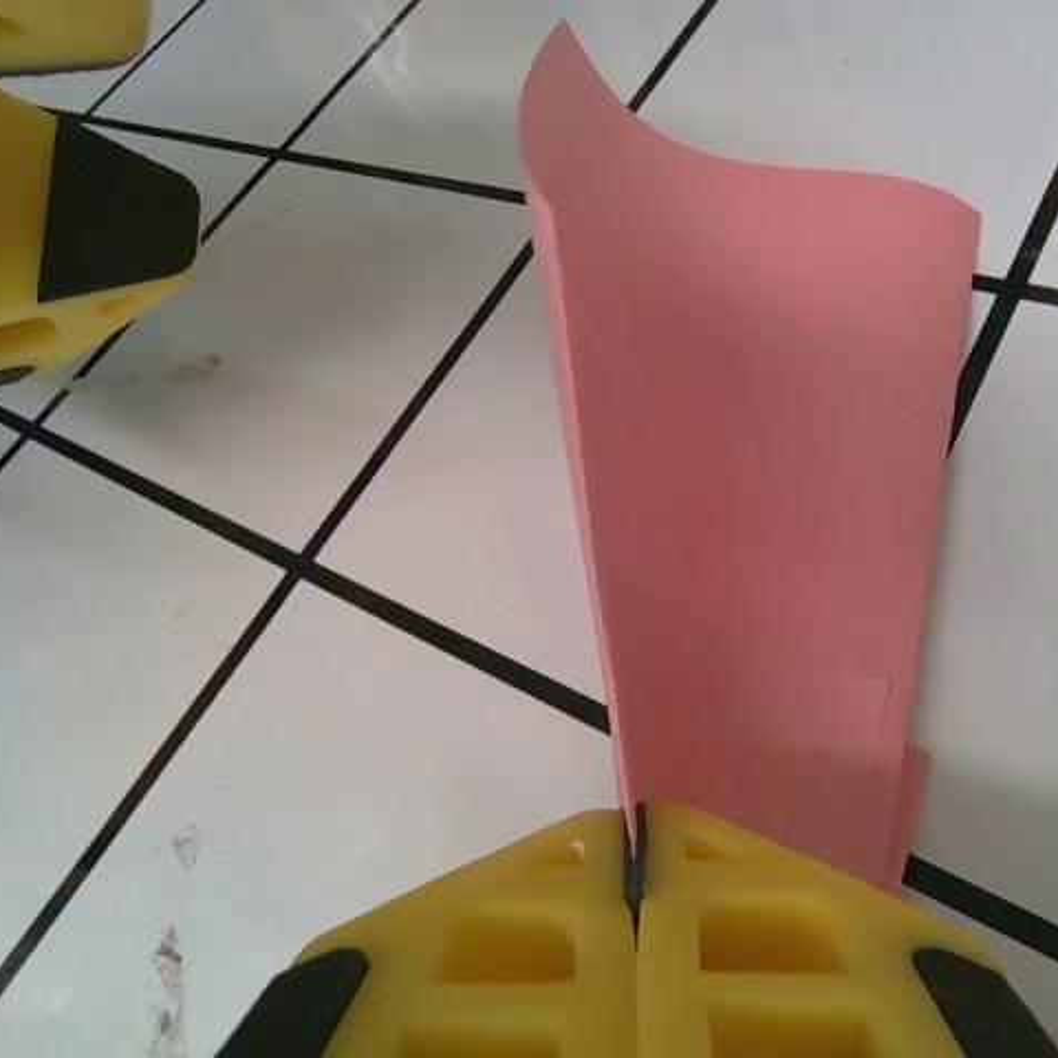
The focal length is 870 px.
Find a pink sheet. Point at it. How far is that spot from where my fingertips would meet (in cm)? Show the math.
Where the fingertips would meet: at (638, 859), depth: about 9.3 cm
Pink sheet: at (759, 320), depth: about 15.8 cm
Forward = object depth - fingertip depth = 15.8 - 9.3 = 6.5 cm
Right of the fingertips: about 2.4 cm
Down from the fingertips: about -7.4 cm
Straight-line distance = sqrt(forward^2 + right^2 + down^2) = sqrt(6.5^2 + 2.4^2 + (-7.4)^2) = 10.1 cm
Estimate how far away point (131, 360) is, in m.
0.215
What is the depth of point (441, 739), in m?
0.141
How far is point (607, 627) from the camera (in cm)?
13.0
